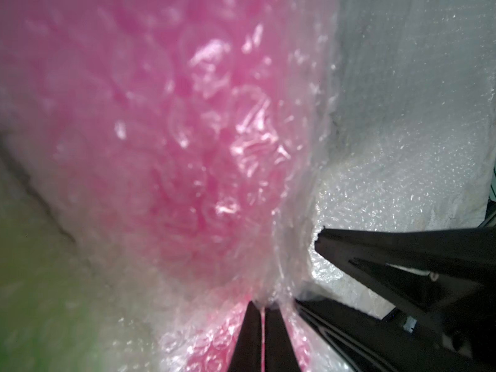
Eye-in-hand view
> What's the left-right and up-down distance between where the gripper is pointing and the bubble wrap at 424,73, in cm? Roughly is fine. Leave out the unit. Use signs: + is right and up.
(16, 9)
